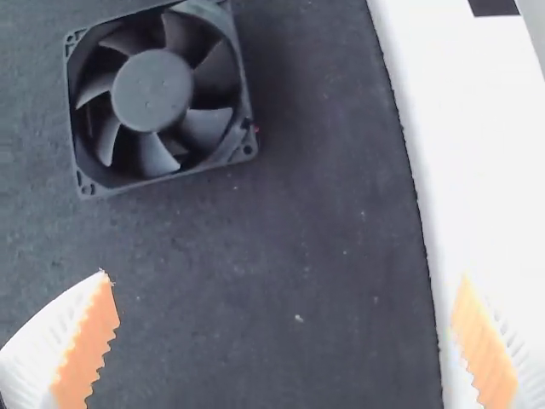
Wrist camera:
how far away is pixel [312, 312] from the camera in this shot approximately 25.9 centimeters
Looking at this photo, is the fan located at [157, 94] or pixel [253, 215] farther from where the picture was taken? pixel [253, 215]
Along the viewing direction, how far away is pixel [174, 240]? approximately 25.2 centimeters
what is distance between pixel [174, 240] and the fan located at [157, 94] approximately 8.1 centimeters
Depth of pixel [275, 26] from the viewer? approximately 25.2 centimeters
Now find how far pixel [42, 192] is from pixel [312, 312]. approximately 17.4 centimeters
What distance separates pixel [45, 141] from the camera? approximately 24.5 centimeters
